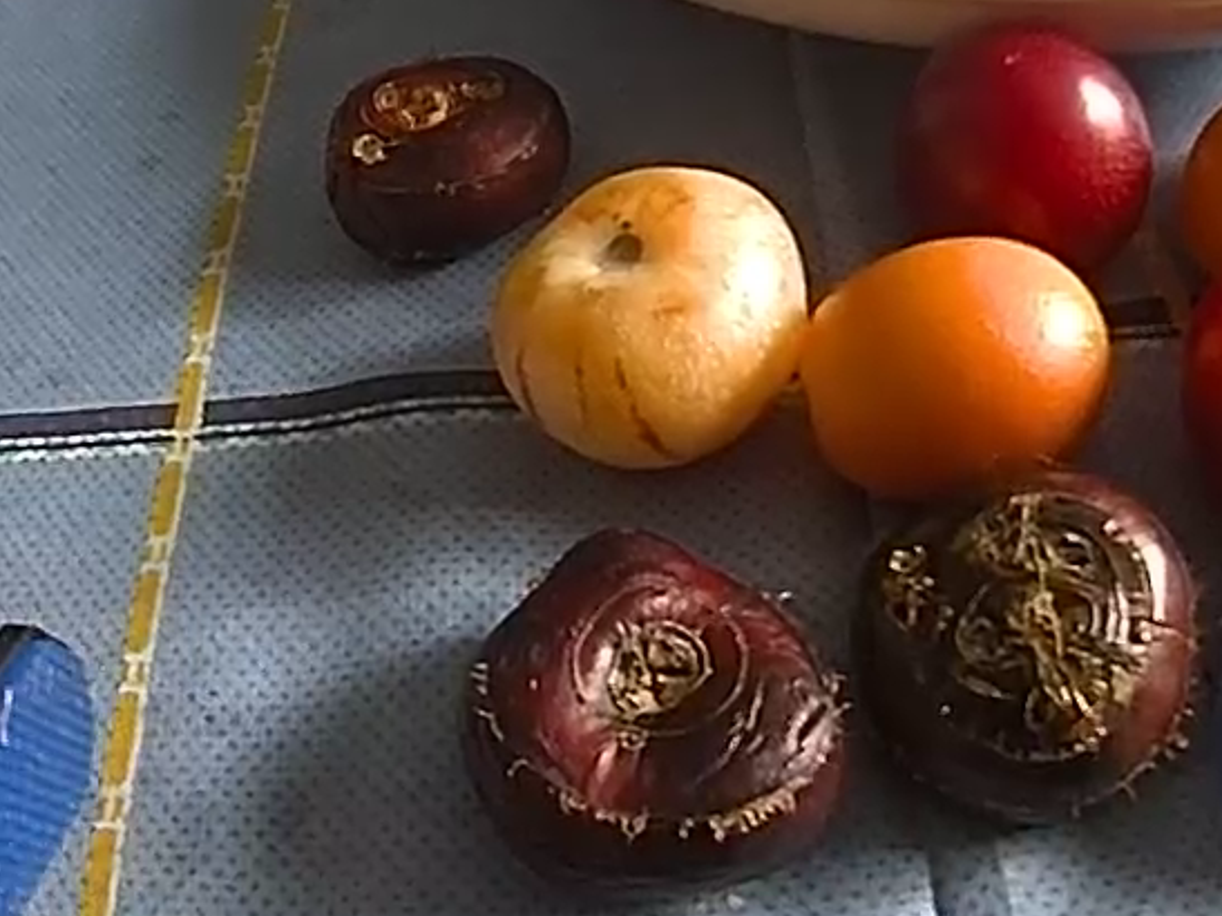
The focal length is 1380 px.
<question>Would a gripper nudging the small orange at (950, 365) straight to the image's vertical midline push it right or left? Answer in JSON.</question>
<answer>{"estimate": "left"}</answer>
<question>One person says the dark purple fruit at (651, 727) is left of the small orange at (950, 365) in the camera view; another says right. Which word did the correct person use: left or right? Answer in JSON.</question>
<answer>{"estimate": "left"}</answer>
